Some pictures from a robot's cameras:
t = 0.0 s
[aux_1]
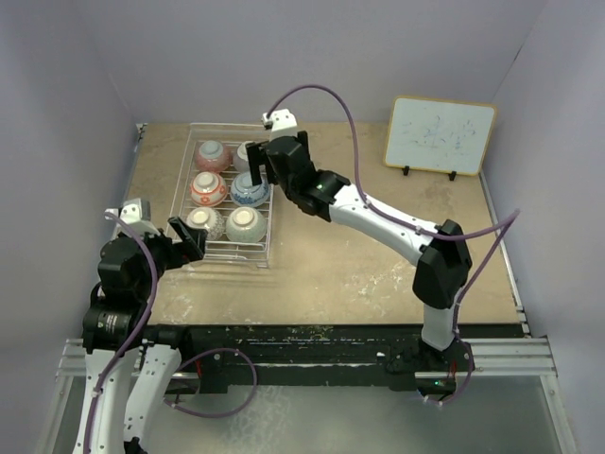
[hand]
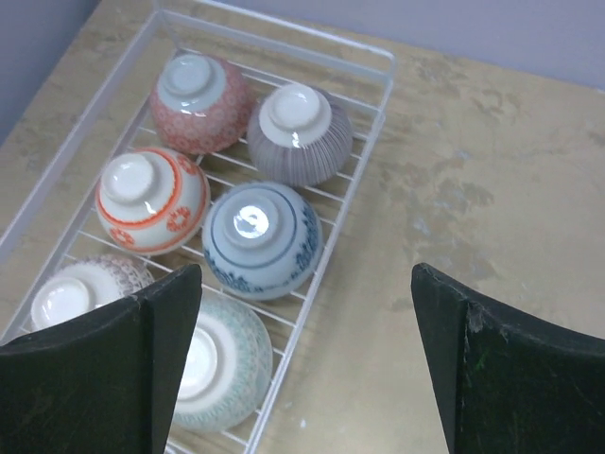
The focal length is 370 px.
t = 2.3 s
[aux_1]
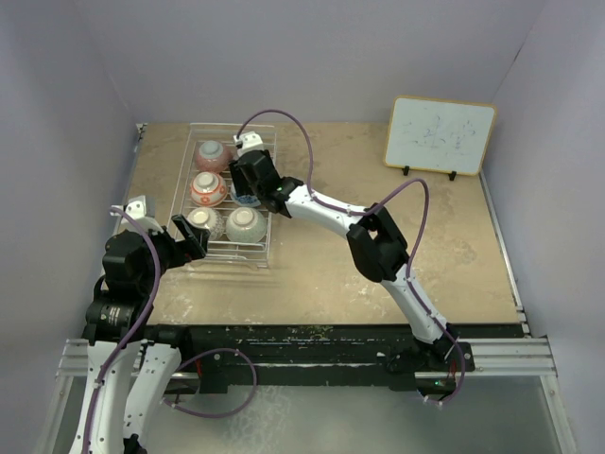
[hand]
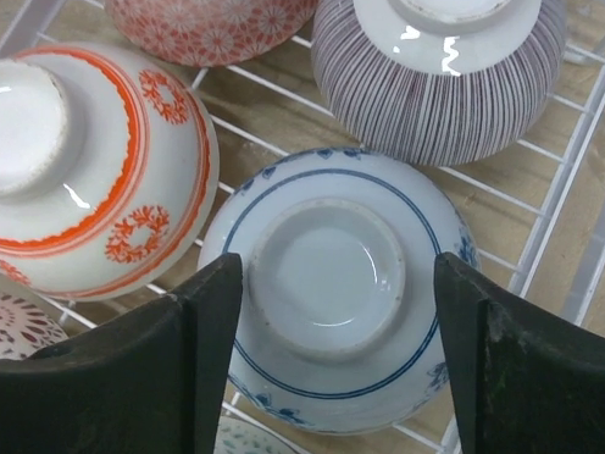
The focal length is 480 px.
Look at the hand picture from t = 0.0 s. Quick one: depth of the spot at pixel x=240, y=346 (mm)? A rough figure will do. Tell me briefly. Estimated at 292 mm.
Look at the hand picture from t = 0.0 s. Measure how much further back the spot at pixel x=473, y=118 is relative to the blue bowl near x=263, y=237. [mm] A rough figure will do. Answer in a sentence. The spot at pixel x=473, y=118 sits 137 mm further back.
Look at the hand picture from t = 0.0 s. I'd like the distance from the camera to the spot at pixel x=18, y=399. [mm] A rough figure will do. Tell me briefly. Looks like 57 mm.
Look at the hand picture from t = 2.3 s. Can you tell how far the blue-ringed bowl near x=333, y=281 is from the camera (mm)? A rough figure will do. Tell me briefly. 150 mm, roughly.
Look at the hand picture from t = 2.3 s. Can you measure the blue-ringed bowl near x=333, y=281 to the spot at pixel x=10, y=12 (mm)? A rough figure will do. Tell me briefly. roughly 283 mm
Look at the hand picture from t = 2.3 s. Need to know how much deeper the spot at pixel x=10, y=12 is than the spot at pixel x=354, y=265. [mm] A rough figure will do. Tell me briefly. By about 151 mm.
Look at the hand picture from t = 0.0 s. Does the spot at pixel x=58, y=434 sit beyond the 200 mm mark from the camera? No
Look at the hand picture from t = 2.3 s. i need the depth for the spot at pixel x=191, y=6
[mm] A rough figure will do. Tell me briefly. 197 mm from the camera.
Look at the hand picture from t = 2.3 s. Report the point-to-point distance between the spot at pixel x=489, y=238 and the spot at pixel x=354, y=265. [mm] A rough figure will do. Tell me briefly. Roughly 120 mm in a straight line.
